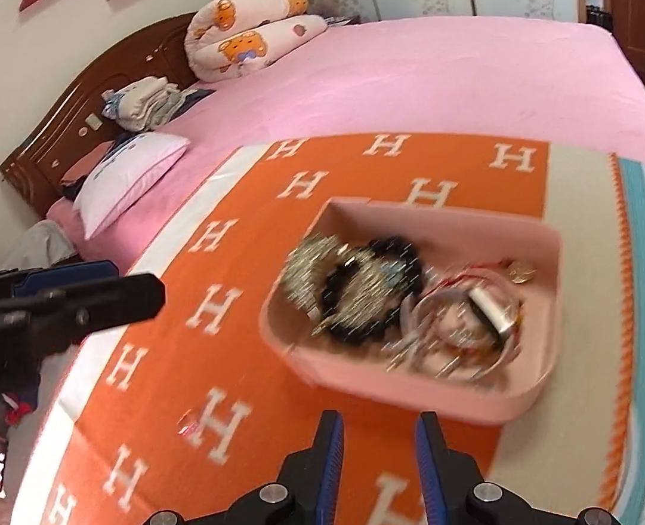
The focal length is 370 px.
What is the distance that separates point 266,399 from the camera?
0.24 meters

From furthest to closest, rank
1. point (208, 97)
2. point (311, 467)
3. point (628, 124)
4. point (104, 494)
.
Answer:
point (208, 97) → point (628, 124) → point (104, 494) → point (311, 467)

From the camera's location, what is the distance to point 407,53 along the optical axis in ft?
3.69

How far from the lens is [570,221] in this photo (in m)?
0.26

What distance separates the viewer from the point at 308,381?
0.24 meters

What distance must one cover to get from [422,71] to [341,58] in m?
0.47

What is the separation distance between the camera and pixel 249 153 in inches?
21.53

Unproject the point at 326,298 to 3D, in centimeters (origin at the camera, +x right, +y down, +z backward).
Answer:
(0.2, 2.5, -25.2)

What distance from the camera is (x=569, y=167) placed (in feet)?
1.00

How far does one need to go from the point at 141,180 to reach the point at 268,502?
107.1cm

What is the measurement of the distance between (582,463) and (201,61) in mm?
2145

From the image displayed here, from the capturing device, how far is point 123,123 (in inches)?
57.80

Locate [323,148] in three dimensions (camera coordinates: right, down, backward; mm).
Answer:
(-3, -152, -471)

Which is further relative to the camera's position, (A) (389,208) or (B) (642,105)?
(B) (642,105)

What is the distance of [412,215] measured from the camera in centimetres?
26.3

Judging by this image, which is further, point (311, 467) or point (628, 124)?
point (628, 124)

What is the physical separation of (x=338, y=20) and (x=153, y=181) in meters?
2.00

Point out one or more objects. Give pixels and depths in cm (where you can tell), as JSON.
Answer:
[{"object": "pink tray", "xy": [541, 259], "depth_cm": 22.5}, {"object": "black bead bracelet", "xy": [338, 283]}, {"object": "small ring", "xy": [189, 423]}]
